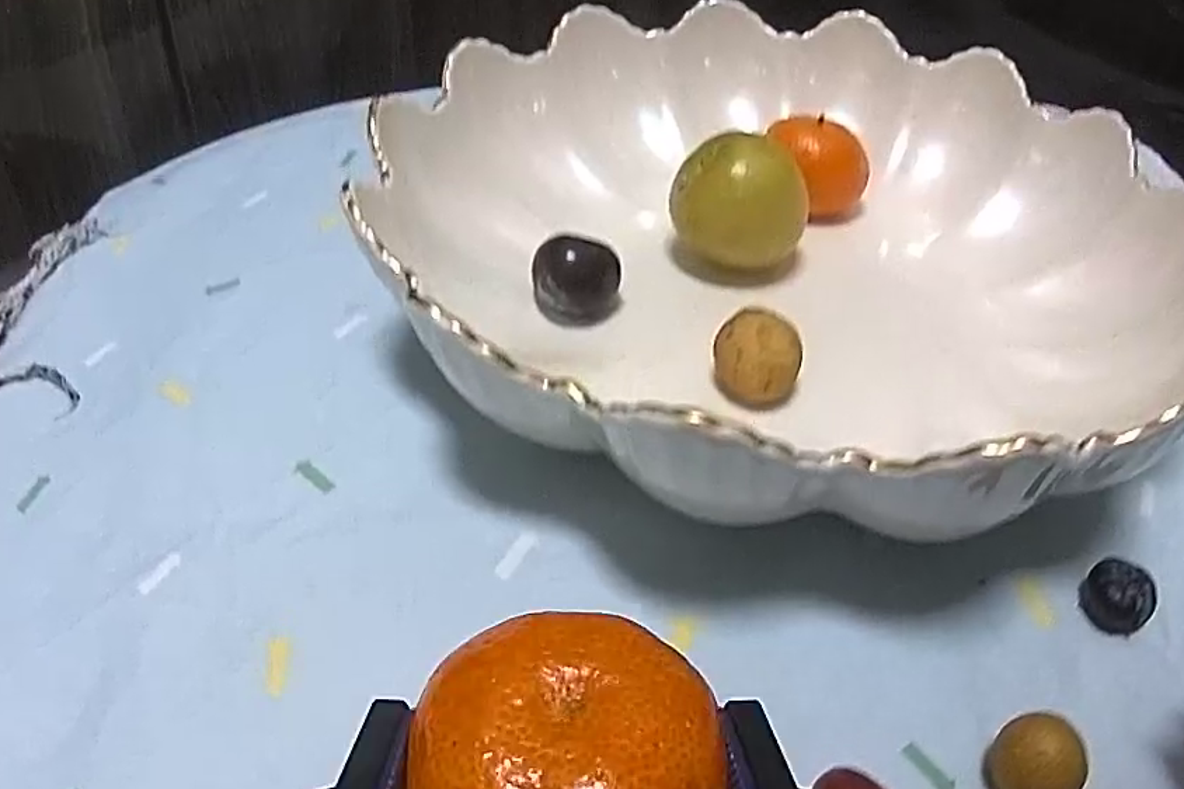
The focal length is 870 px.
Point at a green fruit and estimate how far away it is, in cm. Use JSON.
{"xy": [741, 191], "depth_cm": 26.2}
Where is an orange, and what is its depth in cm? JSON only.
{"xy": [570, 774], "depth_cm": 9.6}
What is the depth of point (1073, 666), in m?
0.188
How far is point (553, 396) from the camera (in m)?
0.178
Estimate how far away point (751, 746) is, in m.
0.103
